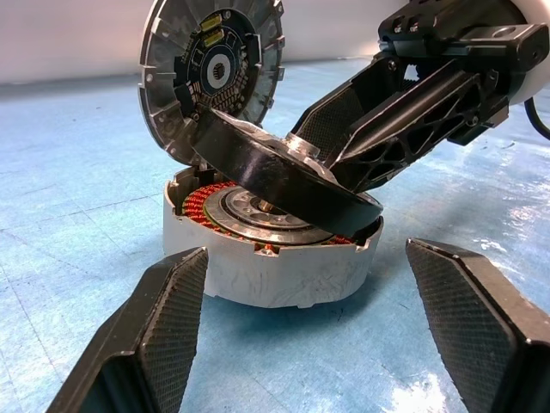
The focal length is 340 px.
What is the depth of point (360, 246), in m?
0.122
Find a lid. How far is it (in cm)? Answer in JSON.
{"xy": [210, 53], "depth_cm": 13.3}
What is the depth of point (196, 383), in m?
0.106
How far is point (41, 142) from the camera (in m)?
0.274
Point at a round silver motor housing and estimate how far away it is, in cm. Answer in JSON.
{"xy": [304, 275], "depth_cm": 11.6}
